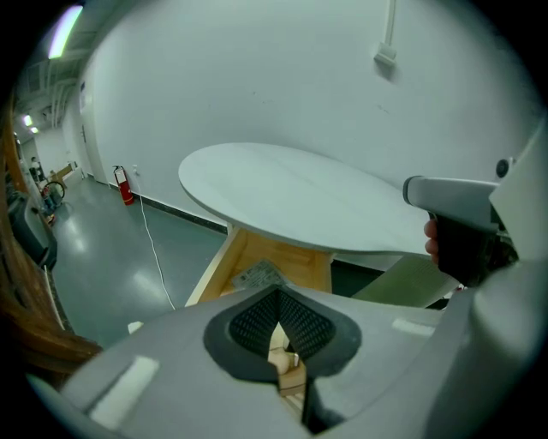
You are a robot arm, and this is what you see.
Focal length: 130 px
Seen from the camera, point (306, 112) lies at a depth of 45.4 centimetres.
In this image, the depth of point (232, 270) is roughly 31.3 centimetres.
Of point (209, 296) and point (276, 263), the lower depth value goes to point (209, 296).
